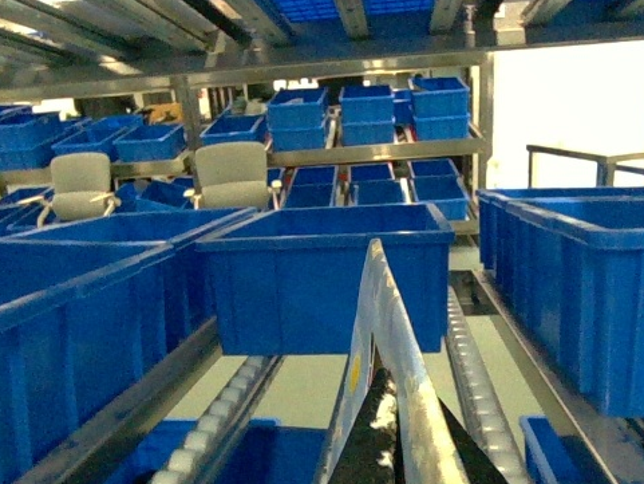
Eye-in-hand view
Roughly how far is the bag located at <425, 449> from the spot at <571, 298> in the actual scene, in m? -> 0.509 m
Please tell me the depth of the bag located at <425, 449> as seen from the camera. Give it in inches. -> 2.9 in
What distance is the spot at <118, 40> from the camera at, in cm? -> 101.2 cm
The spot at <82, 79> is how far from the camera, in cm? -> 111.9 cm
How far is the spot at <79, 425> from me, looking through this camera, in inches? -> 20.5 in
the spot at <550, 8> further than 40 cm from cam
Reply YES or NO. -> YES
